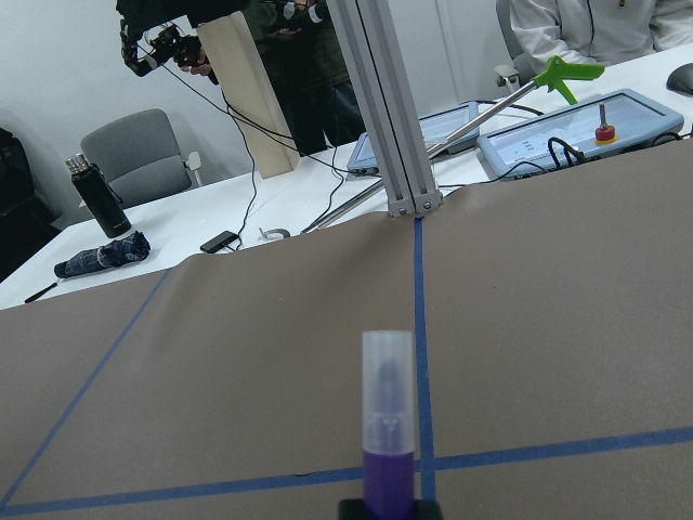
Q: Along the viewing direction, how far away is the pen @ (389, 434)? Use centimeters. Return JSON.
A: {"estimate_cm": 13.7}
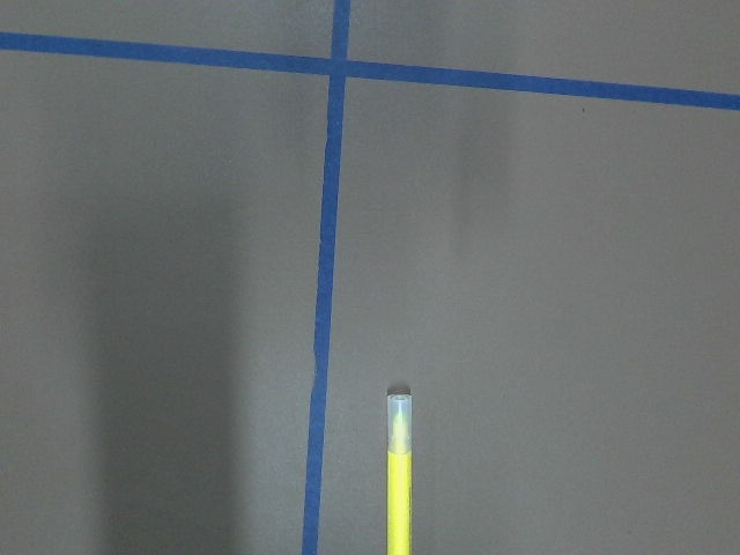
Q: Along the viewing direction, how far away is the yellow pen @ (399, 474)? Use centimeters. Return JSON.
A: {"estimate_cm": 35.4}
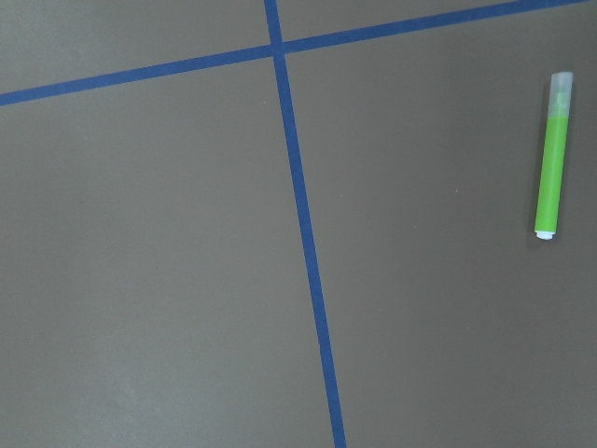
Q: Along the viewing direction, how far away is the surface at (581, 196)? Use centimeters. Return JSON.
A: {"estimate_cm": 36.2}
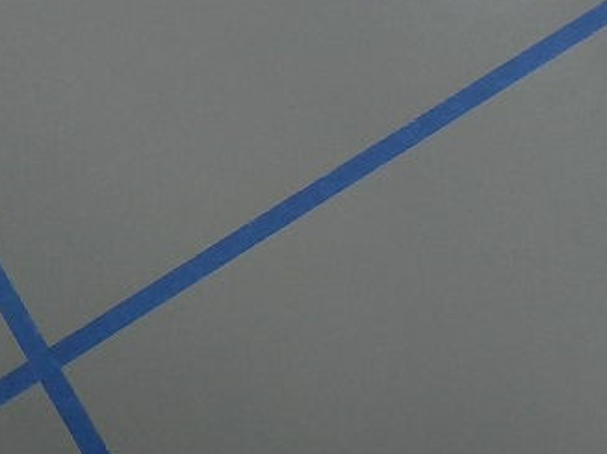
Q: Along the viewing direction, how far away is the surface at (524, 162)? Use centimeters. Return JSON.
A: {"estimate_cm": 38.3}
